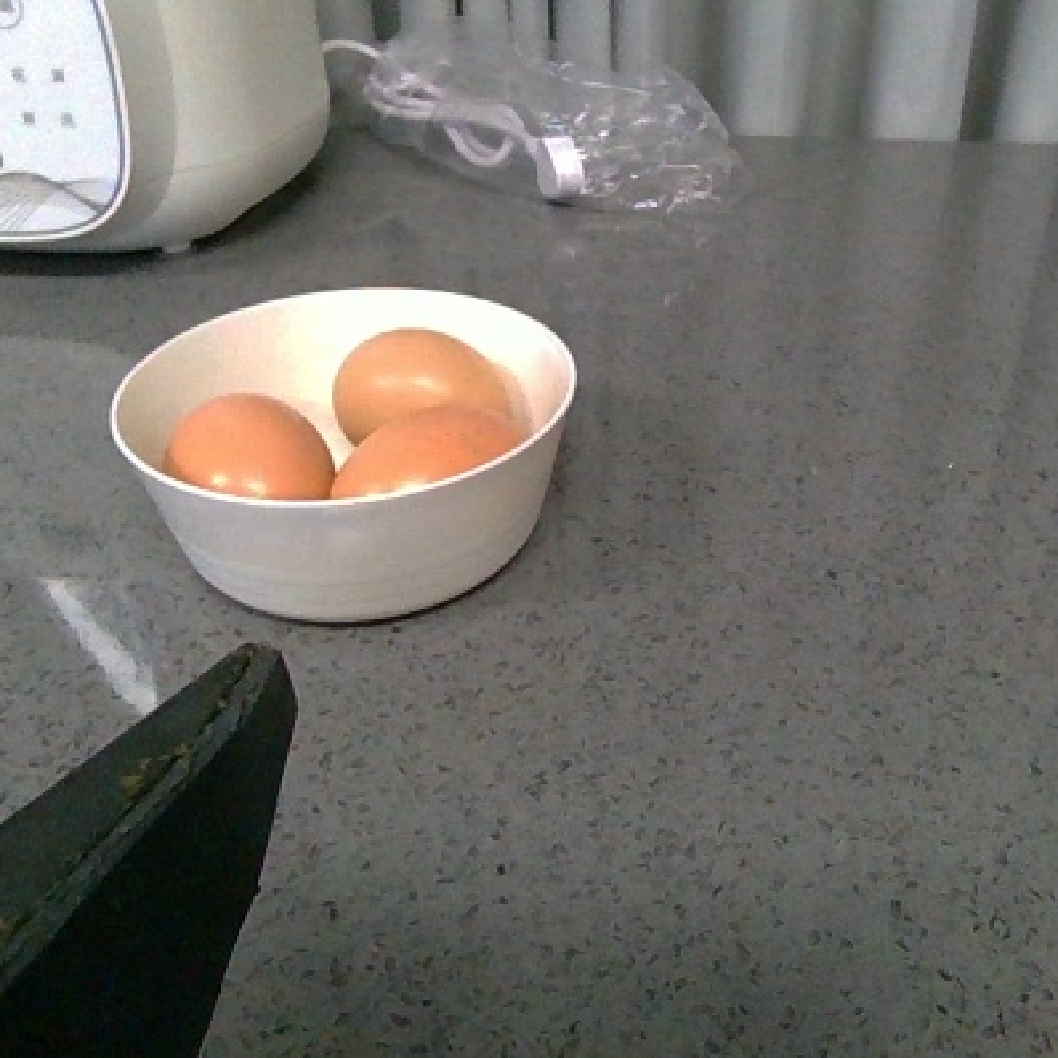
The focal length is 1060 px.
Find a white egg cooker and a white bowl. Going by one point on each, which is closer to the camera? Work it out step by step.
White egg cooker: pixel (43, 27), depth ≈ 38.8 cm
White bowl: pixel (392, 554), depth ≈ 24.3 cm
Depths: 24.3 < 38.8
Closer to the camera: white bowl
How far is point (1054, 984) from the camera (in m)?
0.186
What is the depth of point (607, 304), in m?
0.441
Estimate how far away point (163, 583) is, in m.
0.277
